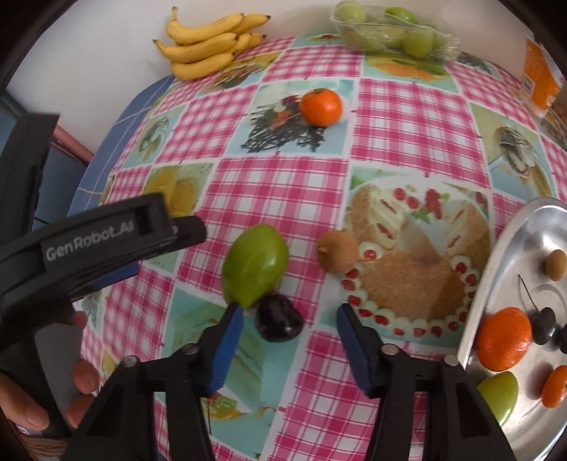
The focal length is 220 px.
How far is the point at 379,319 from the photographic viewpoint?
0.389 feet

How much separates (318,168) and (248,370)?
0.156 m

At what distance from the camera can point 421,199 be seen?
12.8 centimetres

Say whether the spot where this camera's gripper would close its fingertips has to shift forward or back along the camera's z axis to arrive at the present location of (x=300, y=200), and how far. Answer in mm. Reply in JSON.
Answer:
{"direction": "forward", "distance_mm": 26}

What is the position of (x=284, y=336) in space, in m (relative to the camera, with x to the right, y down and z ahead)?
(-0.002, 0.049, 0.116)

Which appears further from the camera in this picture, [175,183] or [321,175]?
[175,183]

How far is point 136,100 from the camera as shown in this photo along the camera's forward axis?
0.416 meters

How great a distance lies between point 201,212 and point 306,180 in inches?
3.77

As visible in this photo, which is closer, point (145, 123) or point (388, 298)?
point (388, 298)

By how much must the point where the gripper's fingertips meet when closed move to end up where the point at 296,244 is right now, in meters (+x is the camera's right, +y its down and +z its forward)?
(0.005, -0.040, 0.019)

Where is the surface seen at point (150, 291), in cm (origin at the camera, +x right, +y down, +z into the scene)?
(-13.3, 4.0, 17.8)

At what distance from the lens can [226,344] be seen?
87 millimetres

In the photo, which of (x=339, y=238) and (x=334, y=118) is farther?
(x=334, y=118)

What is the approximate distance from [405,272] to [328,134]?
5.02 inches

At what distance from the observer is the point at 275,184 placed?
166mm

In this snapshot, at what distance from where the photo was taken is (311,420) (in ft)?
0.360

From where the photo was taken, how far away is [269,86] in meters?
0.209

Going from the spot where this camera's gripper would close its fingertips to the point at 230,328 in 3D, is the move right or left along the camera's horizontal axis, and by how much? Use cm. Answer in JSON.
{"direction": "left", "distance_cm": 2.8}

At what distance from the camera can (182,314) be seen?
15.9 cm

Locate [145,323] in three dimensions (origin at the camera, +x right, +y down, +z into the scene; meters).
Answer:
(-0.138, 0.072, 0.170)

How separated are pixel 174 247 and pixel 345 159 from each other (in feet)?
0.441

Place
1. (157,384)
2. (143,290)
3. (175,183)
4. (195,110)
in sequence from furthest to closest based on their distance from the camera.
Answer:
(195,110), (175,183), (143,290), (157,384)

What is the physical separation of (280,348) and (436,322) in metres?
0.102

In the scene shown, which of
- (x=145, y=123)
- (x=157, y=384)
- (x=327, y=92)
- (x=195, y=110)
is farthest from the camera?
(x=145, y=123)

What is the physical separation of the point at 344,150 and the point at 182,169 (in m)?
0.170

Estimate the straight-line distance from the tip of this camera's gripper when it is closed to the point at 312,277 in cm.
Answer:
2.5

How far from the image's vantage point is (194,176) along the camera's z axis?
0.200 meters
